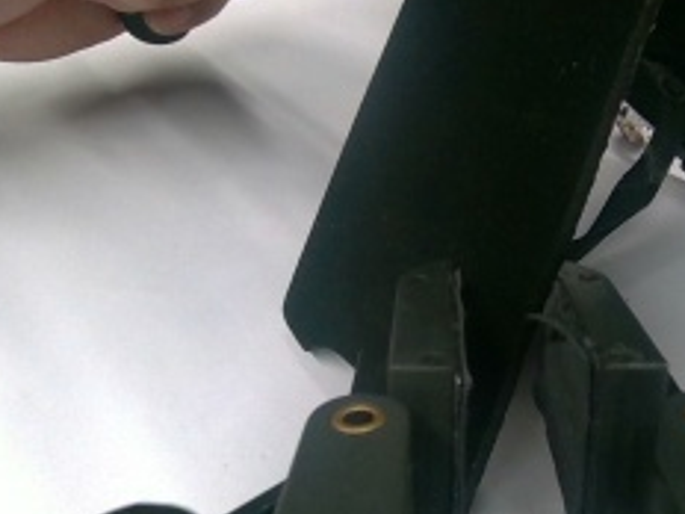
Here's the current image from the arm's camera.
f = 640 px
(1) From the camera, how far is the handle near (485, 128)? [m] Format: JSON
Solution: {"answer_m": 0.095}
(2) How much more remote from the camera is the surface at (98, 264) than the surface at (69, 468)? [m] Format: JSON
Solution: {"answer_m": 0.043}
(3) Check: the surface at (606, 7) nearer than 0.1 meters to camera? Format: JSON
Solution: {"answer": true}
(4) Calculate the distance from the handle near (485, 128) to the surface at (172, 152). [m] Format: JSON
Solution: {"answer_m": 0.149}
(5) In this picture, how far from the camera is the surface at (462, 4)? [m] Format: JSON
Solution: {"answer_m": 0.099}
